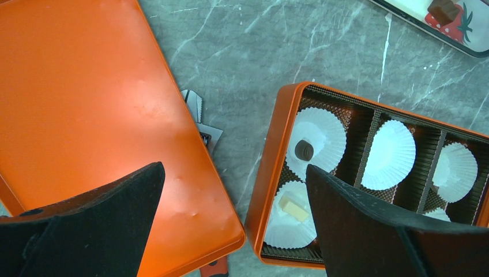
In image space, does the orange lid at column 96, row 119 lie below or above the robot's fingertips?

The orange lid at column 96, row 119 appears above the robot's fingertips in the photo.

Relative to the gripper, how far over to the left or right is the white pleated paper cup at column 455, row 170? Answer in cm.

That's 31.9 centimetres to the right.

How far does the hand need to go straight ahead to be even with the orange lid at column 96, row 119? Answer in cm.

Looks like 9.7 centimetres.

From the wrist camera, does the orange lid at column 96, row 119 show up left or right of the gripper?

Pretty sure it's left.

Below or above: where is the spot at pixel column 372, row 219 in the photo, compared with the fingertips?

In the photo, the spot at pixel column 372, row 219 is below the fingertips.

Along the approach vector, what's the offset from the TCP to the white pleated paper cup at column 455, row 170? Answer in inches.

4.6 inches in the pointing direction.

